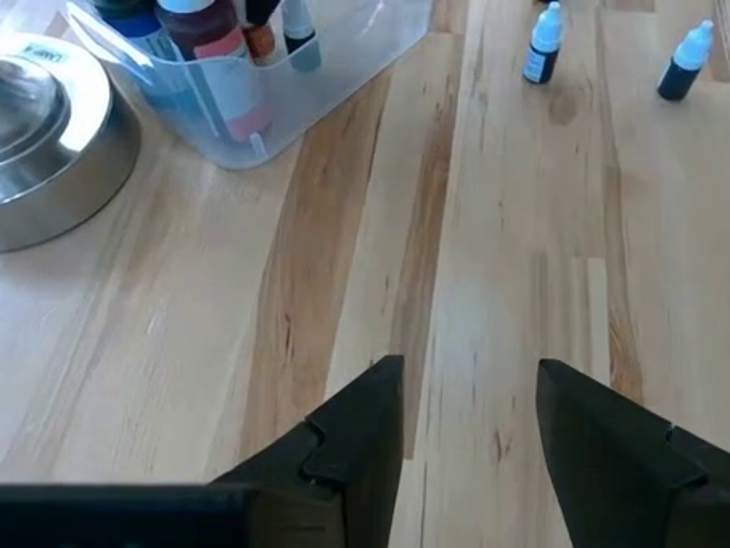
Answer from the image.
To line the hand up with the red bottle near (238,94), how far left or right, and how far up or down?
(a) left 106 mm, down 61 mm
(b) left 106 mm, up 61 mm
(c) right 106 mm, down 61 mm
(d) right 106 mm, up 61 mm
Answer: b
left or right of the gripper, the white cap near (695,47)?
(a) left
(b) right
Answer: b
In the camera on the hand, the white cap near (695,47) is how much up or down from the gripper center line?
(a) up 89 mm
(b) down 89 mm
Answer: a
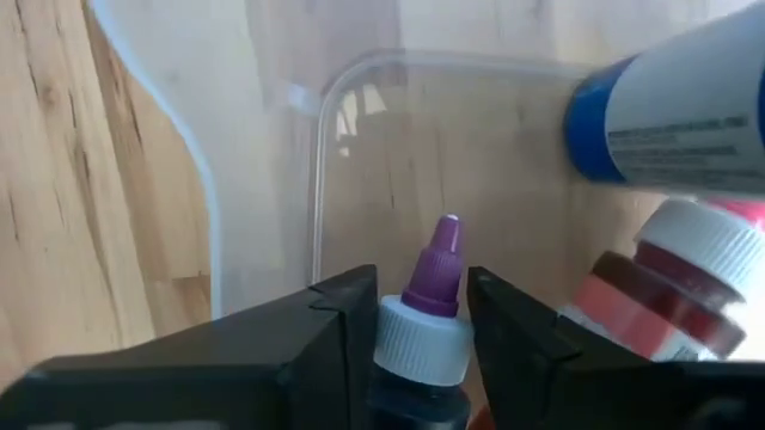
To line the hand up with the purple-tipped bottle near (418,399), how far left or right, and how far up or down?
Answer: Left 4 mm, down 15 mm
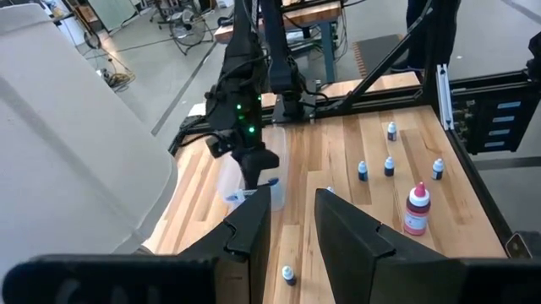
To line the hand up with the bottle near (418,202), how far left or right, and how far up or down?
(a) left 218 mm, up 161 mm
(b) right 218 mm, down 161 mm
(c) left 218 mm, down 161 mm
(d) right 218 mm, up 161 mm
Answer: b
